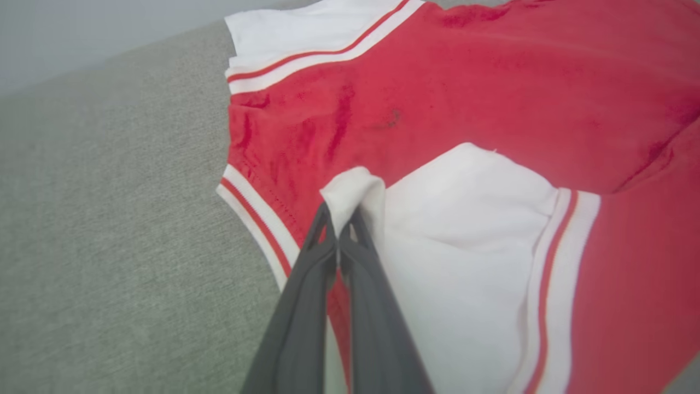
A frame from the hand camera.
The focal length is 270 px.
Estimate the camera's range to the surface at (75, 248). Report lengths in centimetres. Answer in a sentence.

The depth of the surface at (75, 248) is 14 cm.

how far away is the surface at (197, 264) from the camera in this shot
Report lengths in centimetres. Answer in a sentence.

Seen from the camera, the surface at (197, 264) lies at a depth of 13 cm.

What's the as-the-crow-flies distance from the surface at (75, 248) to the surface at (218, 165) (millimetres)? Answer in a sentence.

The surface at (75, 248) and the surface at (218, 165) sit about 85 mm from each other.

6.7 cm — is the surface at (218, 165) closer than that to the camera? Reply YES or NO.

NO

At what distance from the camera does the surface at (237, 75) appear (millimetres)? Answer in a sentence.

The depth of the surface at (237, 75) is 167 mm.

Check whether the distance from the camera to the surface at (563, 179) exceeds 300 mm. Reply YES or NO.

NO

